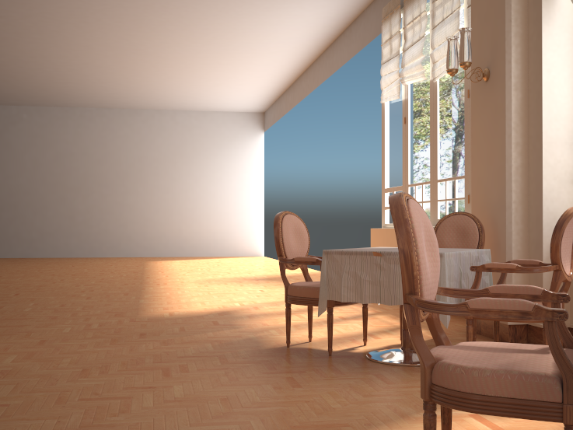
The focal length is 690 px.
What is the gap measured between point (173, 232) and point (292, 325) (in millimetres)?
13300

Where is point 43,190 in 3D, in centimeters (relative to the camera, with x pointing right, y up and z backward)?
(-643, 64, -1802)

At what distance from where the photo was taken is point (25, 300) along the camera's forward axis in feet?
24.8

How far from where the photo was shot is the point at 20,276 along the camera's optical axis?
11.2 meters

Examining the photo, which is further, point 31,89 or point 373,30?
point 31,89

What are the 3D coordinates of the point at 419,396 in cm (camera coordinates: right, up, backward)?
(64, -88, -335)

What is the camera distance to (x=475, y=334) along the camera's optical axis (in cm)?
493

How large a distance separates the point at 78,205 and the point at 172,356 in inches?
579

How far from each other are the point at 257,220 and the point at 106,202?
4113mm

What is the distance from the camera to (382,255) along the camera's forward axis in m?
4.00

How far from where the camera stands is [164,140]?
18.6 metres

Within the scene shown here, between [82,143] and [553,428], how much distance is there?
55.7 ft

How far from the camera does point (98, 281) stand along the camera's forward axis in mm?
10312

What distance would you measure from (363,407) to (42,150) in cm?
1657

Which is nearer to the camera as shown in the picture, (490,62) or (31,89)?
(490,62)

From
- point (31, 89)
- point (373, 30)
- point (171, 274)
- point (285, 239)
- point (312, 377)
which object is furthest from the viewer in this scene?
point (31, 89)

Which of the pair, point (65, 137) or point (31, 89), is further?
point (65, 137)

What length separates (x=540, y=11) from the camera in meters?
4.76

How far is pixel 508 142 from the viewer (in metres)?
4.90

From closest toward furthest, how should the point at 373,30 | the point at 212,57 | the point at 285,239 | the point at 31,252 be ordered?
the point at 285,239, the point at 373,30, the point at 212,57, the point at 31,252

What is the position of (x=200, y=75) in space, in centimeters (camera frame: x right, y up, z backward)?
(-180, 293, -1449)

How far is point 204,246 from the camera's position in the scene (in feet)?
61.7

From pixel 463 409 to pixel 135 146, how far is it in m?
17.4
